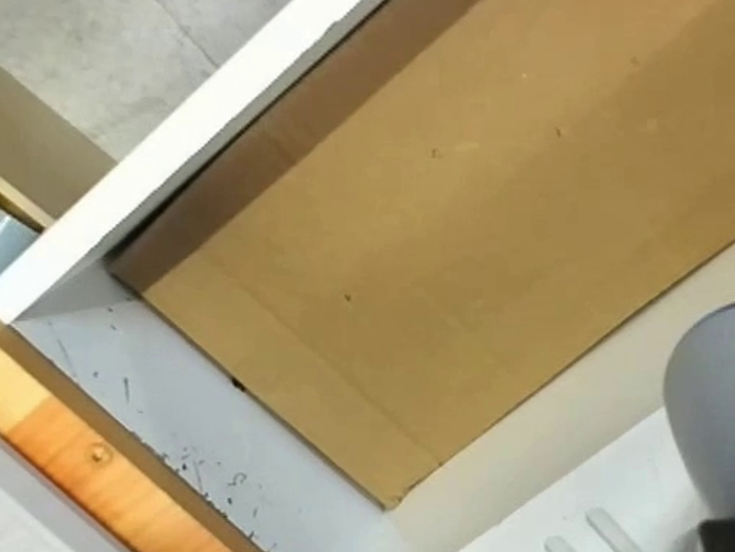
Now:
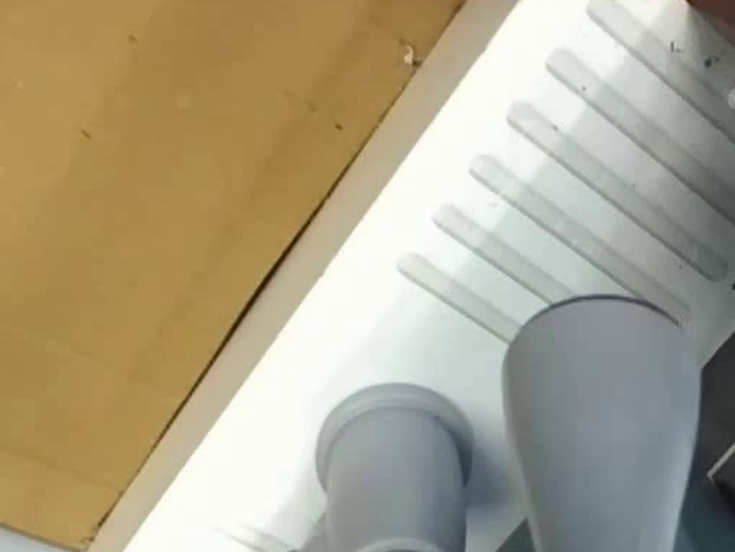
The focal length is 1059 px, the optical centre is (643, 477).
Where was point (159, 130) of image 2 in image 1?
[620, 148]
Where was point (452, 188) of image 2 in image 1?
out of view
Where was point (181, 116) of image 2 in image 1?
[643, 140]
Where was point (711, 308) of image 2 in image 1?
out of view
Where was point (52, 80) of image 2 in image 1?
[551, 81]
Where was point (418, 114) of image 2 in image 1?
out of view
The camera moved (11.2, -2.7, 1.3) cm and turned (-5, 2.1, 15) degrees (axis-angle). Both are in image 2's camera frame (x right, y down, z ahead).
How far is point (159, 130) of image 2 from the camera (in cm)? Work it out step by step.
In image 1: (620, 148)
Lens distortion: small
With the camera's turn undone = (620, 148) rotated by (5, -2.1, -15) degrees = (481, 67)
Parallax in x = 481 - 159 = 322 px
Pixels from centre = 481 - 643 = -162 px
Depth = (focal length × move right - pixels from centre × move ahead) / parallax = (1059 × 11.2 - (-162) × 1.3) / 322 = (11860.8 - (-210.6)) / 322 = 12071.4 / 322 = 37.5 cm
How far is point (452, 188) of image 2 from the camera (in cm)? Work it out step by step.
In image 1: out of view, so can't triangulate
Estimated depth ≈ 30.8 cm
